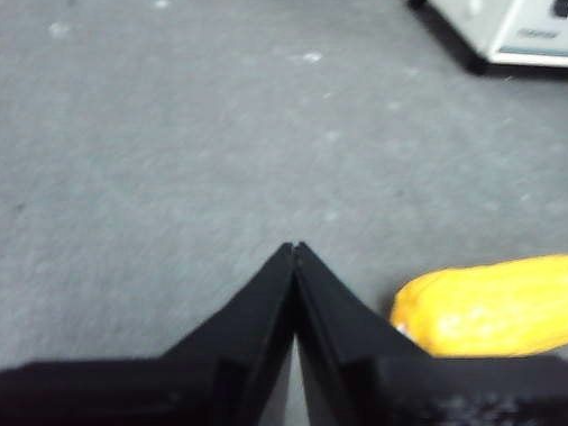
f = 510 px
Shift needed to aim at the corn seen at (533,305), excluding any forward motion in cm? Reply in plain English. The horizontal and vertical correction to target the corn seen at (533,305) is 10.3 centimetres right and 6.7 centimetres down.
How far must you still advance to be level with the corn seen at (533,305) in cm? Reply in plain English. To be level with the corn seen at (533,305), the gripper must still advance 8.1 centimetres.
